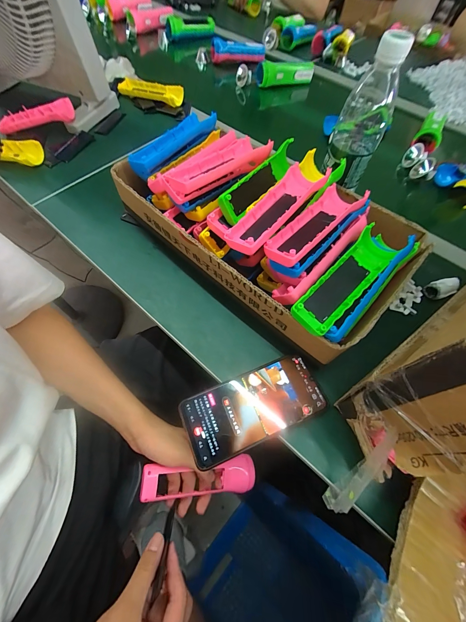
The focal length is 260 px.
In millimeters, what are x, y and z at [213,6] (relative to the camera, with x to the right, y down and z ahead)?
(-77, -1228, 1031)

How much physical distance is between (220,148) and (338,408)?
1.246 feet

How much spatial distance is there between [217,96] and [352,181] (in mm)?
735

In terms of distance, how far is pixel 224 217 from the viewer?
1.090 feet

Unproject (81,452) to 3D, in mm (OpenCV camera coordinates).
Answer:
(-204, 191, 344)

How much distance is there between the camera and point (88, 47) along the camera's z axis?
478 millimetres

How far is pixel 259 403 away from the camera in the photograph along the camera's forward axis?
0.983 ft

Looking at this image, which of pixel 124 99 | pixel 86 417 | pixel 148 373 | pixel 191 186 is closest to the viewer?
pixel 191 186

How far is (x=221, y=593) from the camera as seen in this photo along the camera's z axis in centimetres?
76.7

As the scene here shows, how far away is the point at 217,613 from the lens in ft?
2.42

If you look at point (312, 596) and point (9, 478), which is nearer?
point (9, 478)

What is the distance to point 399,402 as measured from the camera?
0.20 meters

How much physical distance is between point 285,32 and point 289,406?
1.17 metres

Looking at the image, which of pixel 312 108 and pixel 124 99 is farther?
pixel 312 108

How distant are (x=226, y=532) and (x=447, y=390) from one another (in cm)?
99.0

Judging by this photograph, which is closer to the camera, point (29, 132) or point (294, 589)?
point (29, 132)

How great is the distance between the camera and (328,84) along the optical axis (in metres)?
0.80

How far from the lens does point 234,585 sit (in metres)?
0.77

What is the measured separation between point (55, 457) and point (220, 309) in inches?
10.68

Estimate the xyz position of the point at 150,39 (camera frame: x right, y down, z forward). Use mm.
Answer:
(-278, -918, 863)

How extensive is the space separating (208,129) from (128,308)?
0.99 meters

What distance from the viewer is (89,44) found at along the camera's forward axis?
0.48 metres

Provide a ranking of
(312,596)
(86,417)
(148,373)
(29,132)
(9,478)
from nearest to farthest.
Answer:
(9,478)
(86,417)
(148,373)
(29,132)
(312,596)
